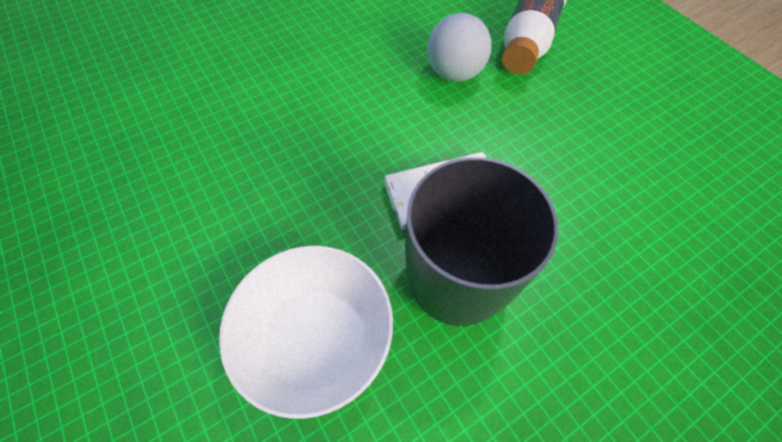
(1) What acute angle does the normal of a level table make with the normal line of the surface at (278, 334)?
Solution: 0 degrees
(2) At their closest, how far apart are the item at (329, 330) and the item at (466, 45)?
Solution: 19.5 centimeters
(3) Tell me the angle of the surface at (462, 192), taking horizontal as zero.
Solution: 89 degrees
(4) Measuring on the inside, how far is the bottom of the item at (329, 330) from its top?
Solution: 3.1 centimeters
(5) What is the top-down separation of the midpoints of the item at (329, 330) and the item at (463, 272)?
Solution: 10.6 centimeters
